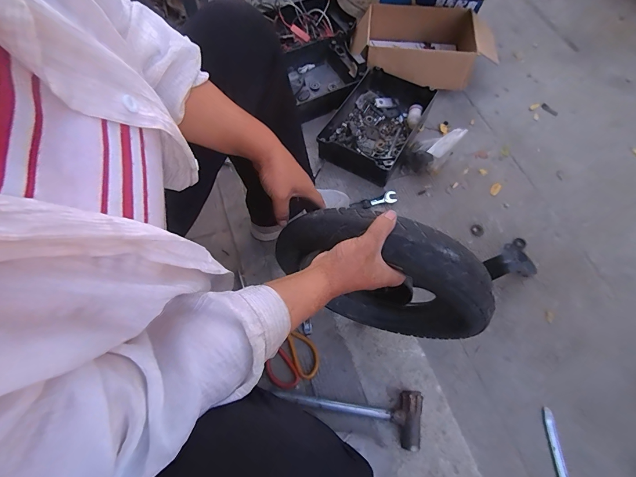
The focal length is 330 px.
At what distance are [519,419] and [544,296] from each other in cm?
28.4

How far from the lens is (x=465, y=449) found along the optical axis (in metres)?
0.620

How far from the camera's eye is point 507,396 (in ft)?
2.175

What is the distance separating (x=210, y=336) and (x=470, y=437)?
60.5 centimetres

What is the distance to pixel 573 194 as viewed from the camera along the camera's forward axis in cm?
87.9

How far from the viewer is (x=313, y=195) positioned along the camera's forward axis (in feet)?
1.600

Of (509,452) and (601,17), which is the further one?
(601,17)

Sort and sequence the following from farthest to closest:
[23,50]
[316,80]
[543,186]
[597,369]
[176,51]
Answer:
[316,80]
[543,186]
[597,369]
[176,51]
[23,50]

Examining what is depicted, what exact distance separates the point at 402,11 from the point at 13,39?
1.217m

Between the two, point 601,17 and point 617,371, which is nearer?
point 617,371

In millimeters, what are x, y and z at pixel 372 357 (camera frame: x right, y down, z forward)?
(115, 253, 692)

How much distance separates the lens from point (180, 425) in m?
0.232

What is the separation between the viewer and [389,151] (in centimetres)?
92.2

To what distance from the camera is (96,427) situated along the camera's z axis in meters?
0.190

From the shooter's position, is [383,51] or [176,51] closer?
[176,51]

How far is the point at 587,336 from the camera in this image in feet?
2.381

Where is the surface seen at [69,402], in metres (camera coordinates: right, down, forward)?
(-0.136, 0.090, 0.179)

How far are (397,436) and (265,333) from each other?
47.8 centimetres

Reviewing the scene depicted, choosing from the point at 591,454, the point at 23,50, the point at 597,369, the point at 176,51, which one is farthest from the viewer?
the point at 597,369

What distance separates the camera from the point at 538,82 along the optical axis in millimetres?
1089

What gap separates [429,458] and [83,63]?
75.5 centimetres

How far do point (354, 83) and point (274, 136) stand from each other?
2.143ft

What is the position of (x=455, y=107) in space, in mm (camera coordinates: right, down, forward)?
(428, -408, 1012)
